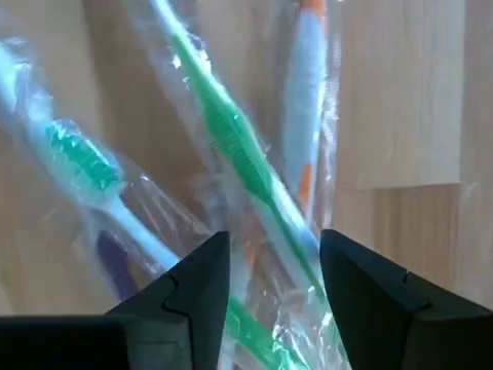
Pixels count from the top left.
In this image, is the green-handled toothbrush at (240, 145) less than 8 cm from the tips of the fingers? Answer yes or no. yes
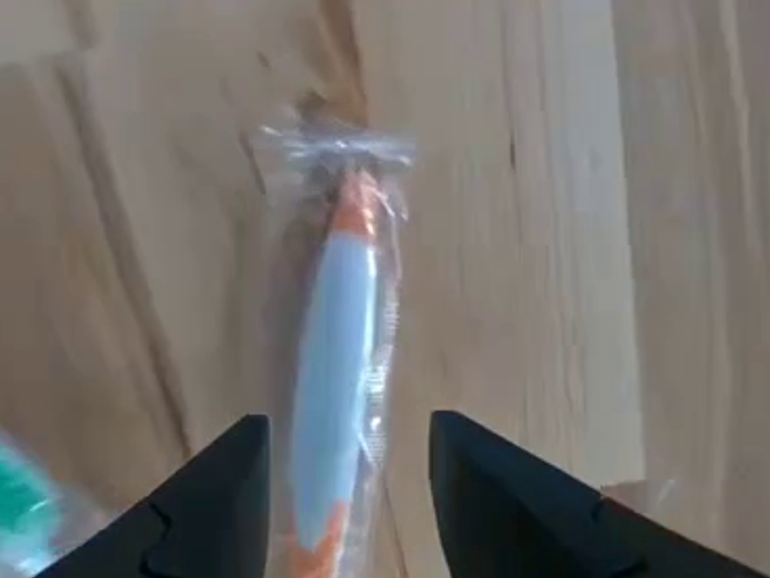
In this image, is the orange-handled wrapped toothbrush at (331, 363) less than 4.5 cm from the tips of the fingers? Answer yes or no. yes
